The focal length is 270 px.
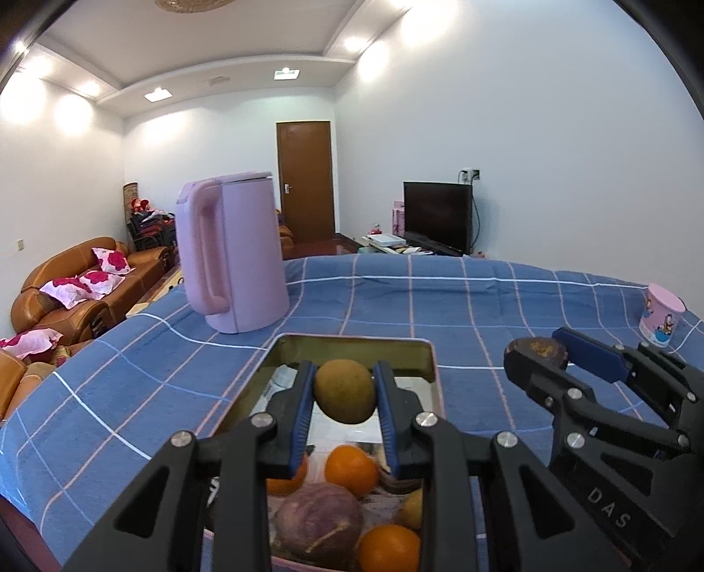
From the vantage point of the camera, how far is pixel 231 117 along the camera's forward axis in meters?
3.171

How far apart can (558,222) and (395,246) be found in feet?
4.224

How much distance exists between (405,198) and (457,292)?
1863 mm

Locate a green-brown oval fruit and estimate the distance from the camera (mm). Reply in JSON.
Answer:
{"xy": [344, 391], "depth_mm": 100}

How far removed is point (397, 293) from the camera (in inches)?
15.83

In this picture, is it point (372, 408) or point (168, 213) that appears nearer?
point (372, 408)

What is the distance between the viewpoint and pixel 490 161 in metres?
1.295

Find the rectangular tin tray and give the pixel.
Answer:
(430, 361)

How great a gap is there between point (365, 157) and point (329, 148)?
1259 mm

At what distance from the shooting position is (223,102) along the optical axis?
3025 mm

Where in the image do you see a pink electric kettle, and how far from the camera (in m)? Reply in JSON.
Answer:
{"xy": [235, 255], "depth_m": 0.315}

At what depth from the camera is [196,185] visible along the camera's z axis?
238 mm

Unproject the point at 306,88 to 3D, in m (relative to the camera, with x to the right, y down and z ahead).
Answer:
(-0.610, -3.454, 3.338)

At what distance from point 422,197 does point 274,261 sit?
1.751m

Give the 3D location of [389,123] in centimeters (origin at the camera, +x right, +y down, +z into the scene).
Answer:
(45.2, -178.8, 227.0)

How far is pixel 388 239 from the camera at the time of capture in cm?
219.9

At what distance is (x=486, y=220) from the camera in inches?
57.88

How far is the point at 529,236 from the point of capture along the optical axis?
1176 millimetres

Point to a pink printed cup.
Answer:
[660, 315]

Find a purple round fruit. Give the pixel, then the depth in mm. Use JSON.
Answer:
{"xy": [318, 523], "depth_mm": 93}

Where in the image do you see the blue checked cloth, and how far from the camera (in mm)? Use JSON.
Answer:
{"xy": [462, 299], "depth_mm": 376}

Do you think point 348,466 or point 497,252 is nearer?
point 348,466

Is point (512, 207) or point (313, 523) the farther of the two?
point (512, 207)
